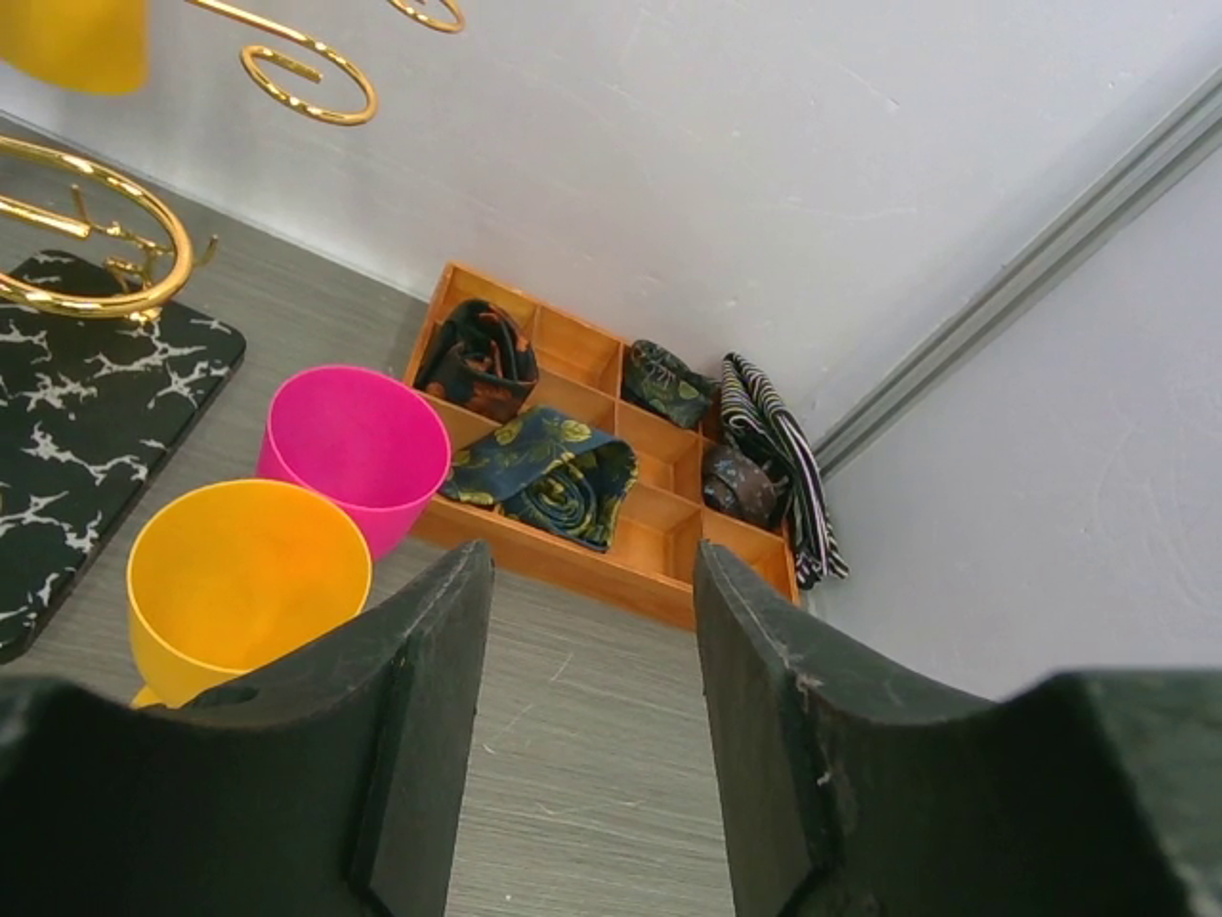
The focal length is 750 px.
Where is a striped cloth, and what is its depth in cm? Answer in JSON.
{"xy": [757, 421], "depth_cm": 64.3}
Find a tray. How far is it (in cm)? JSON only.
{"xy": [592, 362], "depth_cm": 71.7}
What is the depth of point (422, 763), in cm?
9.5
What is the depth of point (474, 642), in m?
0.13
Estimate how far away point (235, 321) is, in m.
0.56
